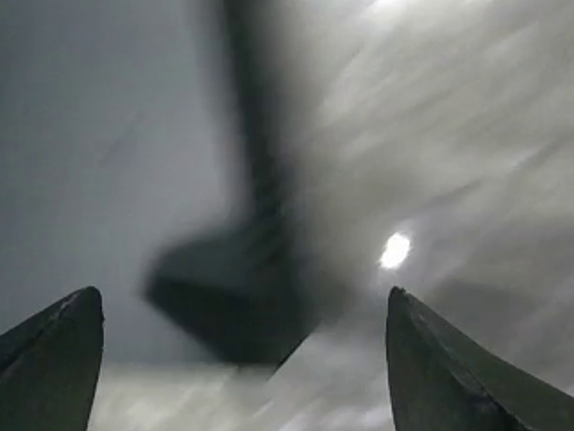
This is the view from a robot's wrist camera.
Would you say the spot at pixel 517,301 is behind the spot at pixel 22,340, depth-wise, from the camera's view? Yep.
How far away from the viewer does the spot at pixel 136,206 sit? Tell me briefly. 176 millimetres.
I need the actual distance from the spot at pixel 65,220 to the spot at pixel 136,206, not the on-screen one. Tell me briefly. Approximately 22 millimetres.
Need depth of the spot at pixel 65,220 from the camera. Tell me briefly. It's 183 millimetres away.
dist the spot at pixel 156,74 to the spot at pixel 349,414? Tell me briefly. About 95 millimetres, straight-line.
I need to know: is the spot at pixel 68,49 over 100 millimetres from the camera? Yep.
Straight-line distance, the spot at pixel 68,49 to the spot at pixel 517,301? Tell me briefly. Around 118 millimetres.
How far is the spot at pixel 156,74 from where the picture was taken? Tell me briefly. The depth is 166 millimetres.
